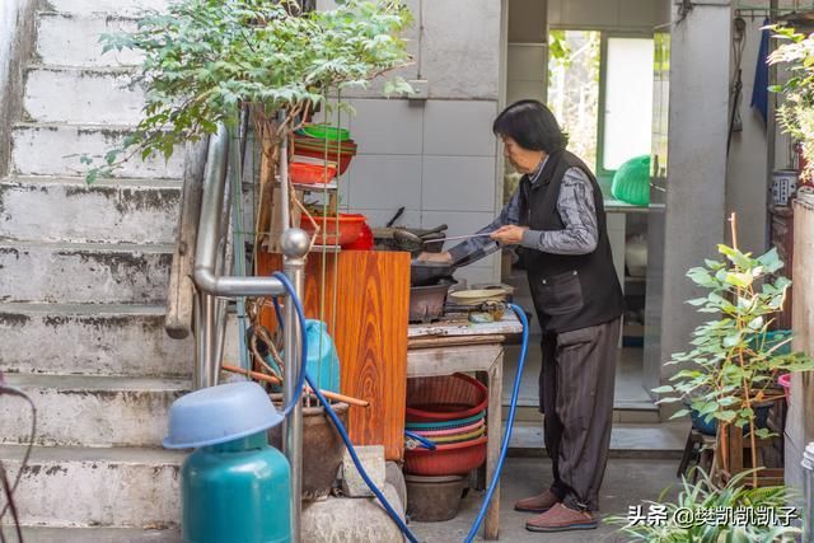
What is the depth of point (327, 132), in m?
4.949
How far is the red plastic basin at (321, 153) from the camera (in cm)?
495.3
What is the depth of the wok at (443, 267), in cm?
582.8
